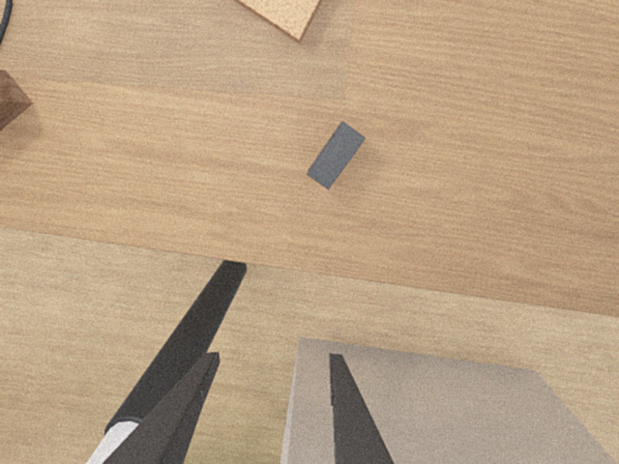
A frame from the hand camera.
- the spot at pixel (x=285, y=278) rearward offset from the block at (x=336, y=155) (centimeters): 79.9
- spatial distance the spot at pixel (x=599, y=425) to the block at (x=336, y=155) (centimeters): 169.0
- point-to-point distance the spot at pixel (x=586, y=455)–the spot at pixel (x=285, y=278) (centimeters): 97.8
